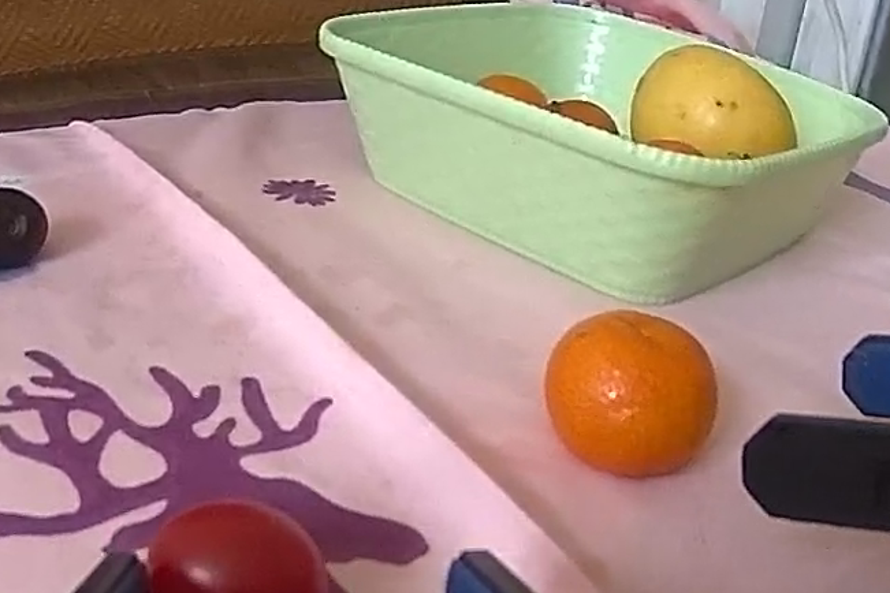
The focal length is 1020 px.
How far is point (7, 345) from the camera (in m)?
0.25
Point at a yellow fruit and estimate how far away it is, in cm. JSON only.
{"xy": [708, 99], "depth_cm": 32.2}
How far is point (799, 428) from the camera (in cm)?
16.2
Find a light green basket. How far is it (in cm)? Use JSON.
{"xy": [632, 222], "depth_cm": 27.8}
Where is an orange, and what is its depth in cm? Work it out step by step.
Pixel: (632, 394)
Endpoints: (544, 394), (717, 394)
Apparent size = 717 - 544 = 173 px
Physical size ~ 4.0 cm
Depth = focal length * physical size / apparent size = 1020 * 4.0 / 173 = 23.6 cm
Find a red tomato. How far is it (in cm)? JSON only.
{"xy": [237, 573], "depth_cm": 15.8}
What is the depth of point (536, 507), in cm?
21.5
